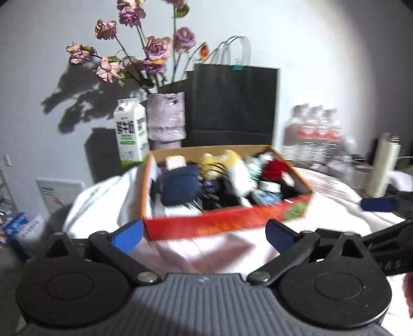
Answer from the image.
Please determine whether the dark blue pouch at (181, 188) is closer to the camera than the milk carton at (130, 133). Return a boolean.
True
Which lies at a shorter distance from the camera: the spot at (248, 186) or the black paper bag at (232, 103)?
The closer one is the spot at (248, 186).
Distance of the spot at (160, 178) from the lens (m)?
Looks like 0.432 m.
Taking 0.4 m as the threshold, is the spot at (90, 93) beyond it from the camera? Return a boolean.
True
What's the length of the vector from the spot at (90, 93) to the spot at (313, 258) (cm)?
Estimated: 82.9 cm.
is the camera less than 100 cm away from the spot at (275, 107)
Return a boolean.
True
